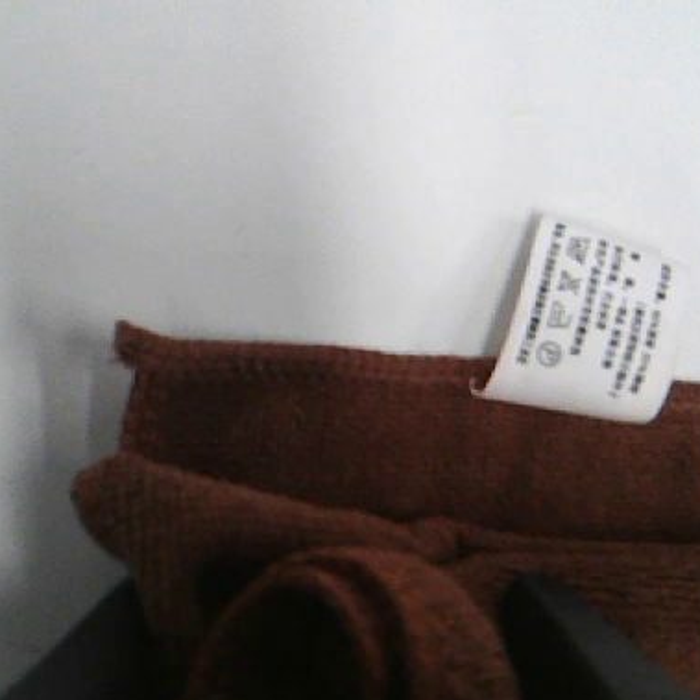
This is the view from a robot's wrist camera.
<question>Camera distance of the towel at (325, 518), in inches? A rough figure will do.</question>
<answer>Estimated at 4 in.</answer>
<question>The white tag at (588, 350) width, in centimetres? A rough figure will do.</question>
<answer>It's about 3 cm across.</answer>
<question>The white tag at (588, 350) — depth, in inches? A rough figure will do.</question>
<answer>5 in, roughly.</answer>
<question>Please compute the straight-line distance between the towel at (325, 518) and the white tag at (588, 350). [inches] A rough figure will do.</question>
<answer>That's roughly 2 in.</answer>
